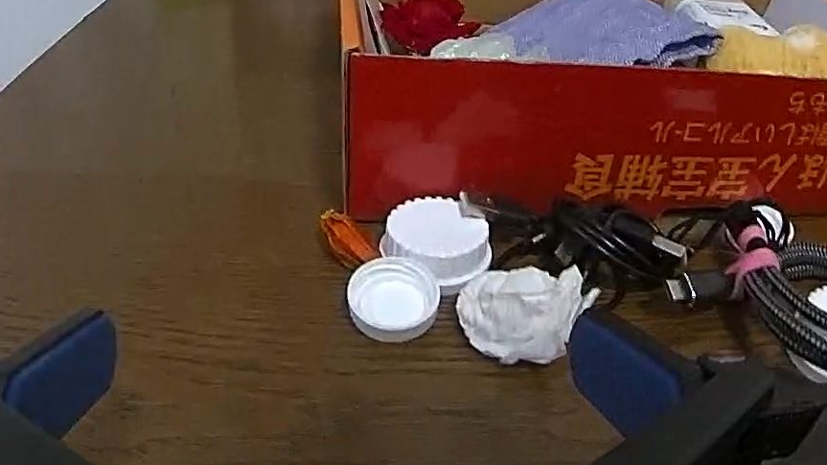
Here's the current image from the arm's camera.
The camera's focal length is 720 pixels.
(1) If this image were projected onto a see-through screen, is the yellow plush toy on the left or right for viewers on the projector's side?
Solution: Right.
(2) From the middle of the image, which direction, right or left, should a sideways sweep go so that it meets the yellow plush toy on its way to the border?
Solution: Right.
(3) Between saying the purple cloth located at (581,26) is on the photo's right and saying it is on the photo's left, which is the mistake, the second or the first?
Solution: The second.
